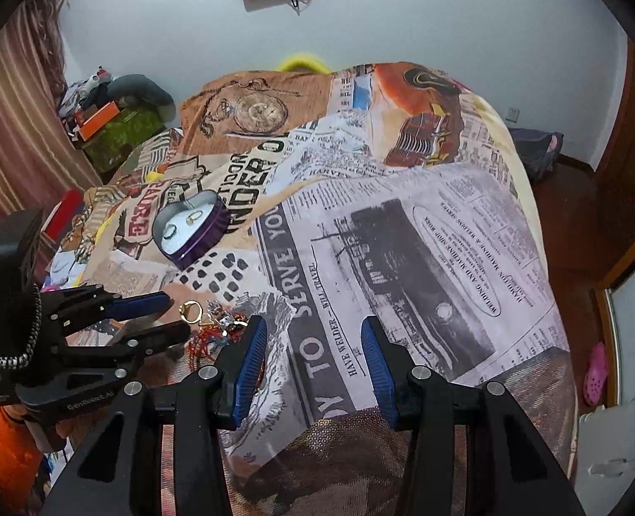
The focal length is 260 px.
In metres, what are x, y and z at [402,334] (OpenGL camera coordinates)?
(0.059, -0.053, -0.167)

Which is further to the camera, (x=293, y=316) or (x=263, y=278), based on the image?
(x=263, y=278)

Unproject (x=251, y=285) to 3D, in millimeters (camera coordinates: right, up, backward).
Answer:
(-53, -22, -203)

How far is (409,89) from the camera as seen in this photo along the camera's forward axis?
1.602ft

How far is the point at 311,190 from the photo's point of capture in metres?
0.25

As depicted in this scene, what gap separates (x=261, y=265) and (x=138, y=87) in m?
1.68

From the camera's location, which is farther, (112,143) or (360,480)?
(112,143)

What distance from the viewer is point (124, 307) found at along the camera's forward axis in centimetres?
16.1

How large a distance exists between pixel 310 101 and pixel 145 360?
2.101 feet

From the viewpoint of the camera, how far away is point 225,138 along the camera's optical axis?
0.51m

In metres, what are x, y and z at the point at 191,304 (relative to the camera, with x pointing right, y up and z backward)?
(-0.105, -0.039, -0.195)

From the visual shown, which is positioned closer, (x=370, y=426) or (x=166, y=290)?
(x=370, y=426)

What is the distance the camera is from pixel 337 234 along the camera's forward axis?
22.7 cm

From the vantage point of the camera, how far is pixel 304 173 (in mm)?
294

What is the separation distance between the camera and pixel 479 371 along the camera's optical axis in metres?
0.14

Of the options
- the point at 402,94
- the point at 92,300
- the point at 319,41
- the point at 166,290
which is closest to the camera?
the point at 92,300

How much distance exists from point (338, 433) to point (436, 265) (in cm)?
15.2

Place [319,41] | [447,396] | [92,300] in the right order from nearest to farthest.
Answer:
[447,396] < [92,300] < [319,41]

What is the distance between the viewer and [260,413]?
13.0 centimetres

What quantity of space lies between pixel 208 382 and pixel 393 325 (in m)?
0.14

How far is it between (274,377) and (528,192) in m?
0.48

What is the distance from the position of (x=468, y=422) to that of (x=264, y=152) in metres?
0.39

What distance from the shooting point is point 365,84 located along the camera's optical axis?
570 millimetres
